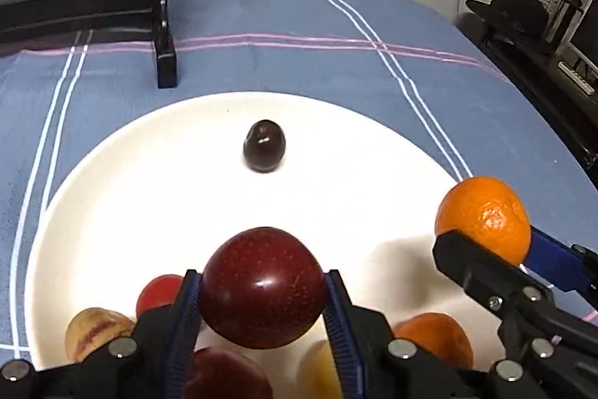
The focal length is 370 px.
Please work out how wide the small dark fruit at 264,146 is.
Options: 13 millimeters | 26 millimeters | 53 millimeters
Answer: 26 millimeters
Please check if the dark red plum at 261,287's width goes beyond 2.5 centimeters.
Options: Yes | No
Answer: Yes
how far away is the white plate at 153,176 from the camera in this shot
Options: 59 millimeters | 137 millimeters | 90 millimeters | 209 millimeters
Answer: 209 millimeters
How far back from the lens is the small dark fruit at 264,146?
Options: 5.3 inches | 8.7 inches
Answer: 8.7 inches
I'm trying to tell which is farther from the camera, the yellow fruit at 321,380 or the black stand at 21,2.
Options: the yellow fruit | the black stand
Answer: the black stand
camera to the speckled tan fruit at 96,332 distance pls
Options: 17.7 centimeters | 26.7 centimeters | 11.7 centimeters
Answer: 11.7 centimeters
